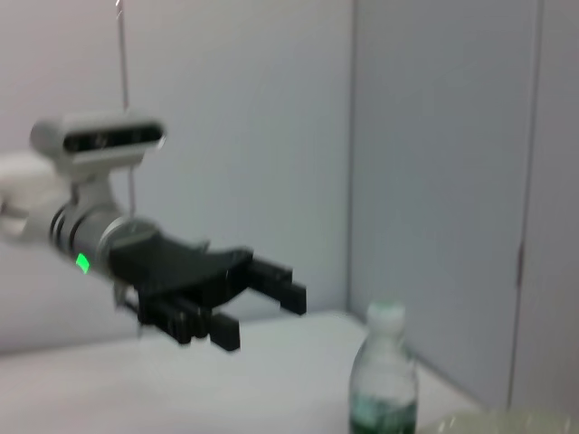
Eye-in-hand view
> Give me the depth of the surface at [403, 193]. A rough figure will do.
77 centimeters
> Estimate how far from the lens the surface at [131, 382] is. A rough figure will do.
68 centimeters
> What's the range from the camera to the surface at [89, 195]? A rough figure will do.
45 centimeters
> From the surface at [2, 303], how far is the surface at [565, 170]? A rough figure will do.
70 centimeters
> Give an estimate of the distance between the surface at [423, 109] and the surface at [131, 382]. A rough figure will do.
50 centimeters
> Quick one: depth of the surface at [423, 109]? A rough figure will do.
71 centimeters
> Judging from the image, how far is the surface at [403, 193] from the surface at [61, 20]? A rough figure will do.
50 centimeters
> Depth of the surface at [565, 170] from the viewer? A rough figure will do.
51 centimeters
